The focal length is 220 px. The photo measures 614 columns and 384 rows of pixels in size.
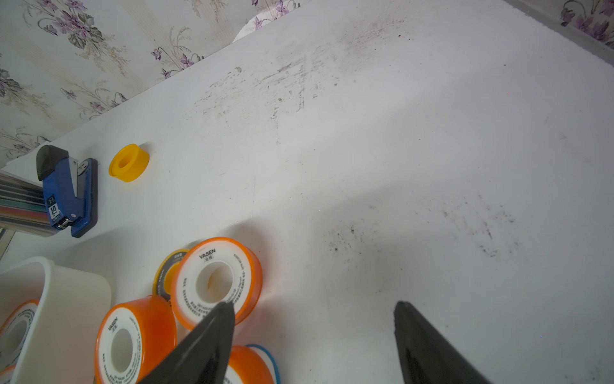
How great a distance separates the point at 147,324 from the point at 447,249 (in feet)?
0.827

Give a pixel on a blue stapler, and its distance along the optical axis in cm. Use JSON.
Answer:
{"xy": [66, 196], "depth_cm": 31.0}

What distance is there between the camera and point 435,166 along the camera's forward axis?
0.201 meters

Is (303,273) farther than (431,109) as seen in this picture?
No

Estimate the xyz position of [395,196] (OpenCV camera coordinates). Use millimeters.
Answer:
(81, 5, 200)

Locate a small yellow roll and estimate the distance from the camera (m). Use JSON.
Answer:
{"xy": [129, 163], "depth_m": 0.326}

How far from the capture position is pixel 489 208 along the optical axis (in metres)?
0.174

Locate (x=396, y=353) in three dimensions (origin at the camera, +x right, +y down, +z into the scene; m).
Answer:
(0.062, 0.108, 0.153)

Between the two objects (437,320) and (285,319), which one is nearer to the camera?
(437,320)

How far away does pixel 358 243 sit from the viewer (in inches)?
7.57

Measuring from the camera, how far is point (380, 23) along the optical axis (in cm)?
31.8

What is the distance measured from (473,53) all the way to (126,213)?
0.485 metres

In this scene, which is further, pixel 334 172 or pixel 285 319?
pixel 334 172

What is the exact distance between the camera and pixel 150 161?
0.344m

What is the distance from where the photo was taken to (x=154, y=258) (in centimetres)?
25.6

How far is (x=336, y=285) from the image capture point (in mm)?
183

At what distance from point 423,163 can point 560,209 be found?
0.321 feet

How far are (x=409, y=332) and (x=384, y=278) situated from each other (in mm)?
99

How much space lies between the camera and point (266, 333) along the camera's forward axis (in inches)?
7.26
